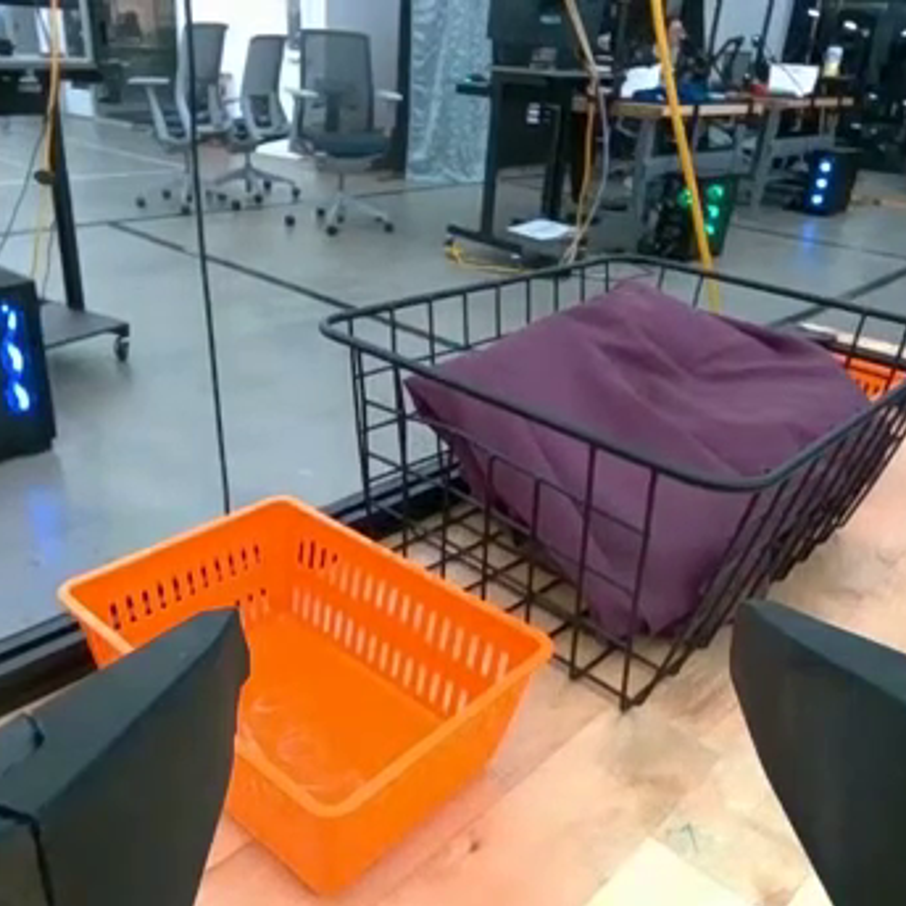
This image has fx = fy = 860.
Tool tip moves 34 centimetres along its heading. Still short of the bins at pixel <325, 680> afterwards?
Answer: No.
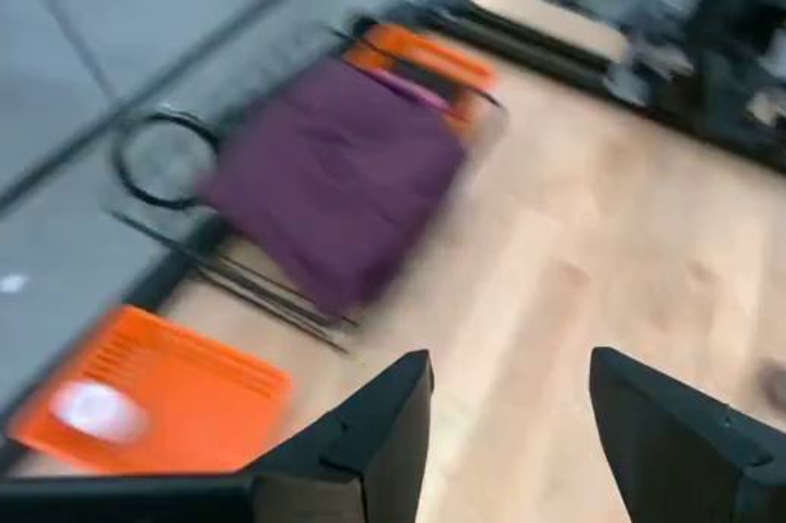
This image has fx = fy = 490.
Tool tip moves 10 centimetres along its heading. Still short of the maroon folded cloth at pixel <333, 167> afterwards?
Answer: Yes.
